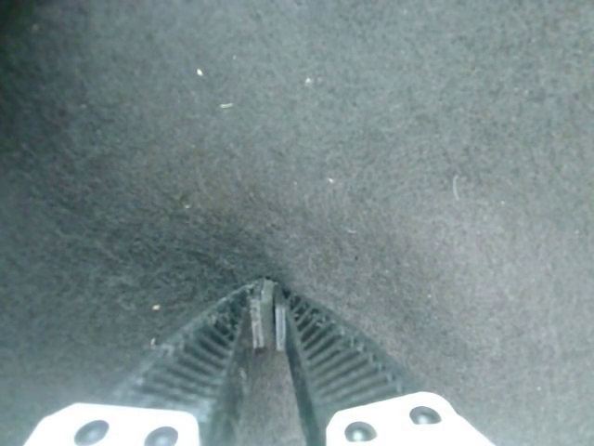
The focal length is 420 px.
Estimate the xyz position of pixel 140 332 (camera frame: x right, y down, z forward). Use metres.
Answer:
(-0.056, 0.037, 0.143)

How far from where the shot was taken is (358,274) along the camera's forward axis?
6.00 inches

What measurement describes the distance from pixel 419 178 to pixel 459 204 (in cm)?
1.9

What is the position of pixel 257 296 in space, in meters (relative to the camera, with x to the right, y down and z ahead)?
(-0.015, 0.022, 0.127)

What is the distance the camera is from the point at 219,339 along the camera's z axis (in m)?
0.103

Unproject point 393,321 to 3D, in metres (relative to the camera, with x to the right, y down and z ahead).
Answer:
(0.033, 0.037, 0.156)

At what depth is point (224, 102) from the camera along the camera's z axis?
0.453 feet

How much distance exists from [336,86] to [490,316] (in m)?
0.104

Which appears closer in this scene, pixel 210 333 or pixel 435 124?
pixel 210 333

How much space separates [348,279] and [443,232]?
3.9 cm

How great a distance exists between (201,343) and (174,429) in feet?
0.091

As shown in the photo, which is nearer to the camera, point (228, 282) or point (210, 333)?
point (210, 333)

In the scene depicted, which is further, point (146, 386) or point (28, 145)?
point (28, 145)

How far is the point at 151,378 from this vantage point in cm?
8.9

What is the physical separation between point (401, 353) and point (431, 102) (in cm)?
9.3

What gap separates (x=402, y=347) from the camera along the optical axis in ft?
0.519

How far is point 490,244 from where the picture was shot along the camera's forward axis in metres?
0.158

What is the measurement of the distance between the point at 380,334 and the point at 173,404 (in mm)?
91

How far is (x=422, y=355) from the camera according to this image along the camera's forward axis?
16.0 centimetres

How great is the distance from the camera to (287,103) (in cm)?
14.2

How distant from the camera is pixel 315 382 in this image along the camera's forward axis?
0.303 ft
